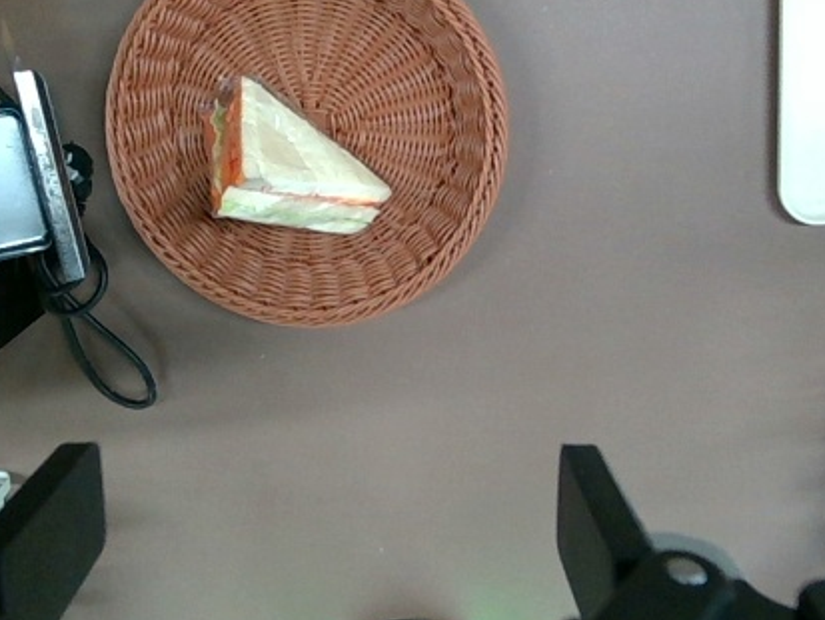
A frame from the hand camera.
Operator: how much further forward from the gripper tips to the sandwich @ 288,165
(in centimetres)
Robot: 36.9 centimetres
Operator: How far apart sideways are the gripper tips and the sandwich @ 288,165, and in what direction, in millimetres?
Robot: left 58 millimetres
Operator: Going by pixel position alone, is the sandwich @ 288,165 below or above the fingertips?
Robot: above
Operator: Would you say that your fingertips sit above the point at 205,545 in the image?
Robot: yes
